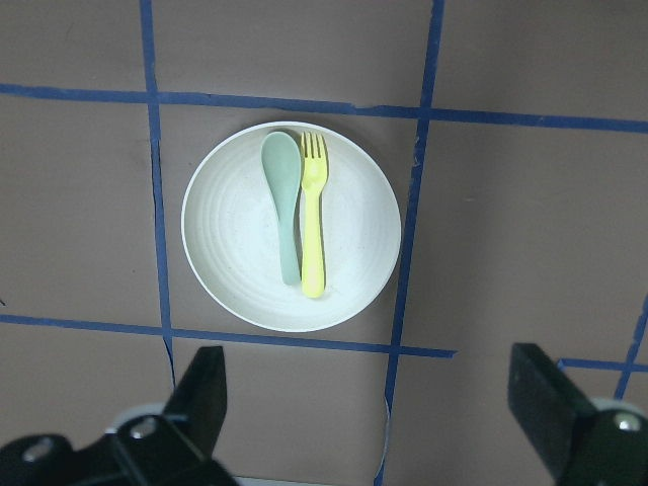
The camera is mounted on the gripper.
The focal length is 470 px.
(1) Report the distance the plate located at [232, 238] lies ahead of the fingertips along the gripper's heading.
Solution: 301 millimeters
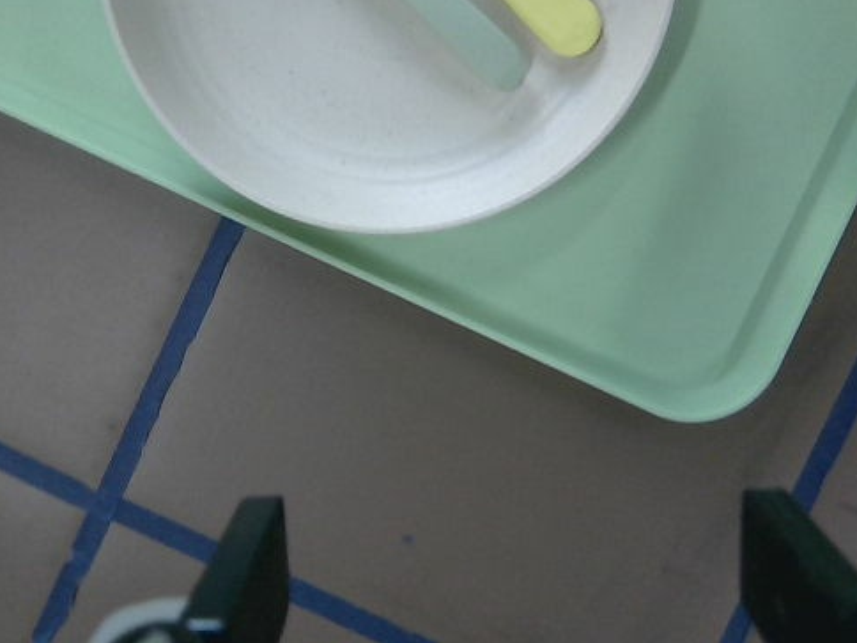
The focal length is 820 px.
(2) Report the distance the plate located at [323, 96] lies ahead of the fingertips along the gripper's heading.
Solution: 155 millimeters
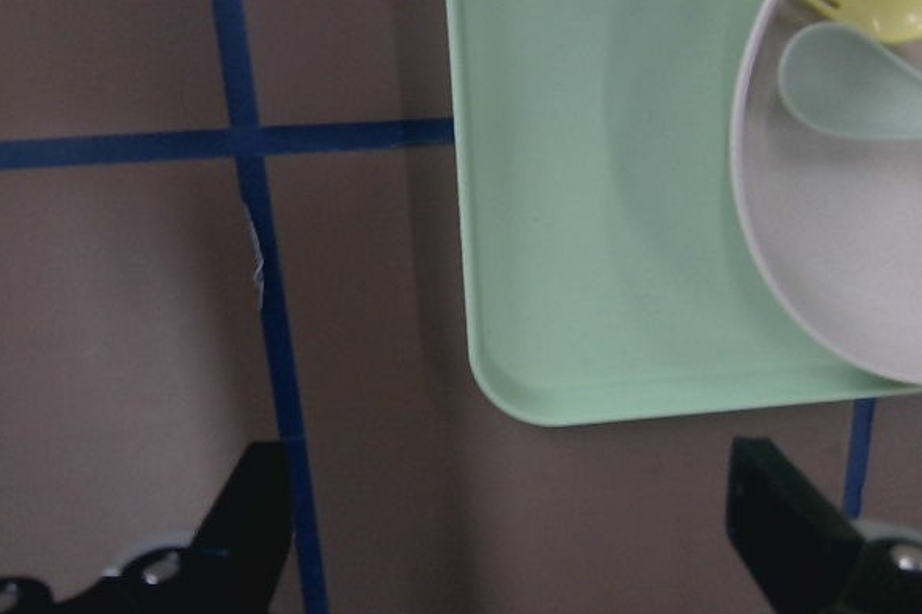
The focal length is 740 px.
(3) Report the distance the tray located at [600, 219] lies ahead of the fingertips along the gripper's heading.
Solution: 124 millimeters
